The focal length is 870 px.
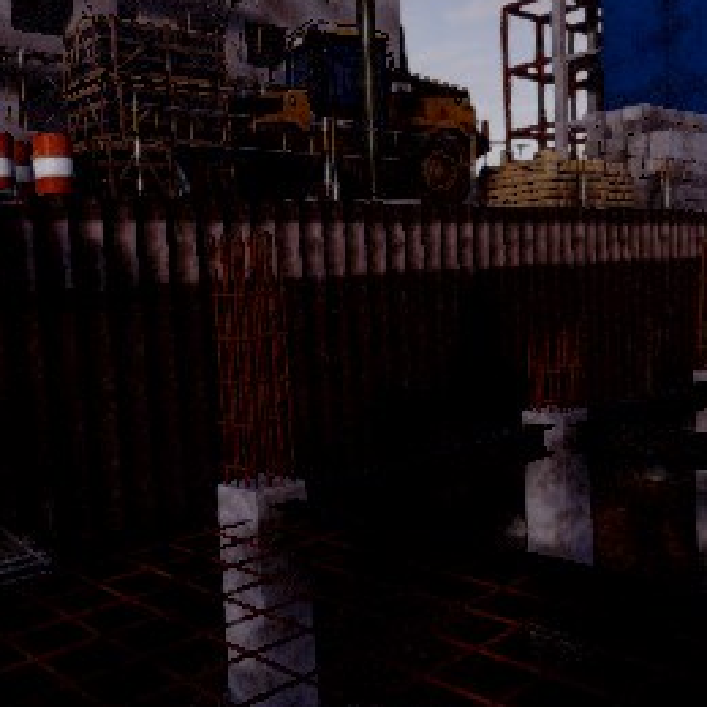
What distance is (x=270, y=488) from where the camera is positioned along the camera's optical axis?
7980 mm

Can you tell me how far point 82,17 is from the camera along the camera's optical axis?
116ft

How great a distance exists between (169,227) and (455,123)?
978 centimetres

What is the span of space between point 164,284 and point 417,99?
10597mm

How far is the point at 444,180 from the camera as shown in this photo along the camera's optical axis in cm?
2013

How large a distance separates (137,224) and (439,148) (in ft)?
31.4

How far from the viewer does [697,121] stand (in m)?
26.6

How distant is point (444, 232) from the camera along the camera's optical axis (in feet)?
54.7

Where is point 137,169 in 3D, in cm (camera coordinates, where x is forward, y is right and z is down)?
(1280, -327, -277)

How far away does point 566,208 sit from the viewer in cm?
1944

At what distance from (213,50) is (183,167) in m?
2.00

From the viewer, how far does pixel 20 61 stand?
1293 inches

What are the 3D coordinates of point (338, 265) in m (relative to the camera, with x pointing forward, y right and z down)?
(14.62, -0.31, -1.52)

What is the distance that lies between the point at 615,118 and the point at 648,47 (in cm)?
2759

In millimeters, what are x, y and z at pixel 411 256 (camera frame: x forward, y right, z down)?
(16017, 1006, -1802)

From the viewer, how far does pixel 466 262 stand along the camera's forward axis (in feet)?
56.0

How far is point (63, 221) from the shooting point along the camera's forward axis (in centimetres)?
1109
